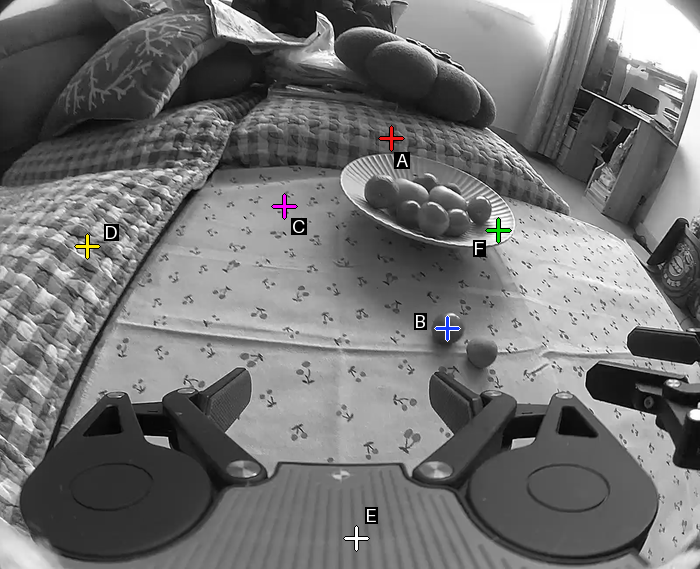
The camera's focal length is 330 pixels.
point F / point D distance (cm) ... 42.3
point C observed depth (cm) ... 37.7
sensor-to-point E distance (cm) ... 4.2
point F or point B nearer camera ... point B
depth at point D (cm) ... 22.9
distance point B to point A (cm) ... 33.2
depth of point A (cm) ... 44.7
